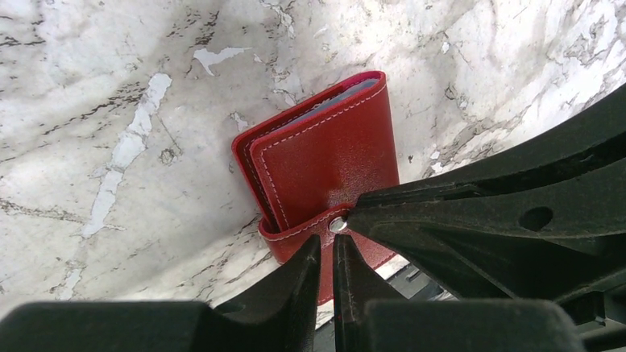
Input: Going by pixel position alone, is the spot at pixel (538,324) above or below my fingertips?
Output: below
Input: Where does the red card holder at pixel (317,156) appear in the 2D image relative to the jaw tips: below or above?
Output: above
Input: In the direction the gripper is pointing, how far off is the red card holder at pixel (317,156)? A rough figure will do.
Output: 1 in
